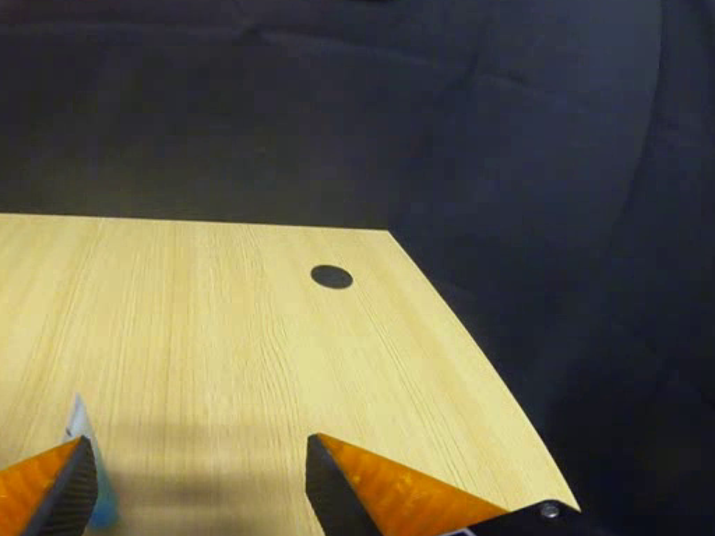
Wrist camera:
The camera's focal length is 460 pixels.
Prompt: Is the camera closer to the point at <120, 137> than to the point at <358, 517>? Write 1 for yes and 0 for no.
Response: 0

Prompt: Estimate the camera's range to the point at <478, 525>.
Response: approx. 8.9 cm

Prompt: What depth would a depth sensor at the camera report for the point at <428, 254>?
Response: approx. 73.9 cm

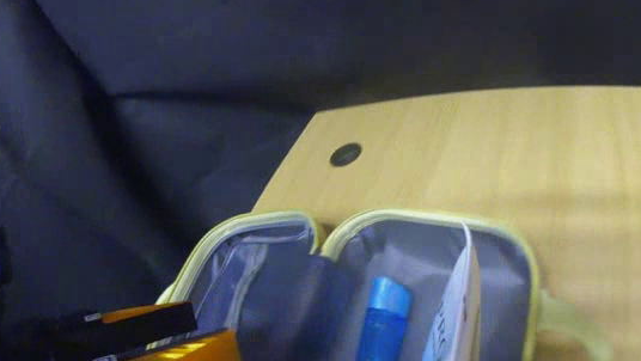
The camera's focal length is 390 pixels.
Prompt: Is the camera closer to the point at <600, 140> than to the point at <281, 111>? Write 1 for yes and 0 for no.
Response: 1

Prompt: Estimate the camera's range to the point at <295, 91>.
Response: approx. 67.2 cm

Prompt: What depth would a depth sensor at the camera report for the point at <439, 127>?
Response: approx. 55.2 cm

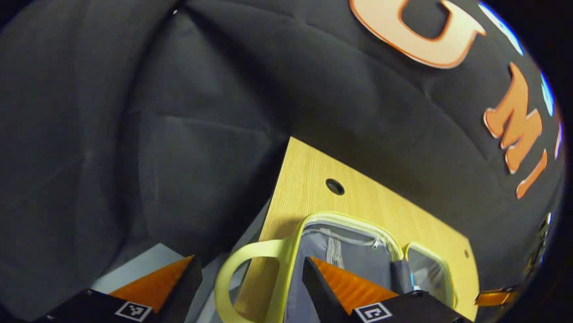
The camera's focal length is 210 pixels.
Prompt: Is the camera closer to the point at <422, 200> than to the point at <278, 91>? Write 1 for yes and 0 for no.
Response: 0

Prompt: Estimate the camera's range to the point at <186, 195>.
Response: approx. 60.5 cm

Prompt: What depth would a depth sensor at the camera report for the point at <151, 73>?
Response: approx. 37.1 cm

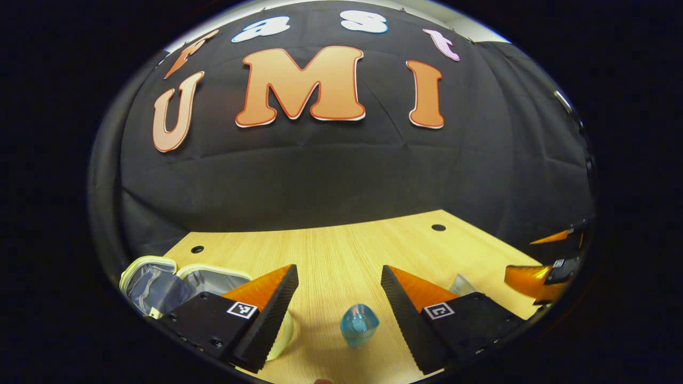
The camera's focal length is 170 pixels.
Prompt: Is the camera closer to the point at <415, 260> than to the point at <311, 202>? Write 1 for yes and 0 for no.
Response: 1

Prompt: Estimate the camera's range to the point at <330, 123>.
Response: approx. 43.8 cm

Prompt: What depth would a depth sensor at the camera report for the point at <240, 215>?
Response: approx. 53.0 cm

